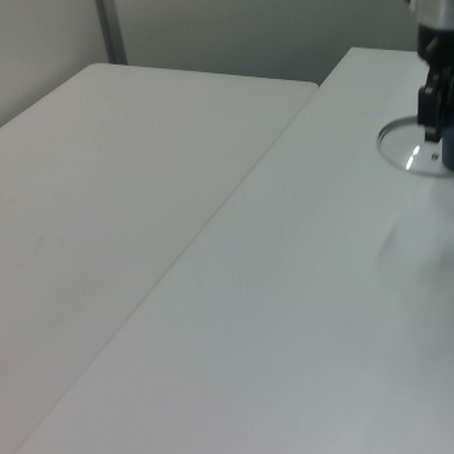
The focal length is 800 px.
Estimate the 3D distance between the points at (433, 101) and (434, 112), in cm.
1.8
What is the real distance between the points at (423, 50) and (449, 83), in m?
0.060
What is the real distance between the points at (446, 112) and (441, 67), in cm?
12.0
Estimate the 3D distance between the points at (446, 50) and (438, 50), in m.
0.010
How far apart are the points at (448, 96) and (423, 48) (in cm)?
7.7
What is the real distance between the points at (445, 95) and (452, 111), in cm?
7.6
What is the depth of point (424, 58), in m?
1.083
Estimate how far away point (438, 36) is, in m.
1.064
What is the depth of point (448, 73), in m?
1.100
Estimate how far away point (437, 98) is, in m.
1.077
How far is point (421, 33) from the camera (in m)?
1.069
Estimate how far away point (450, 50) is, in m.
1.059
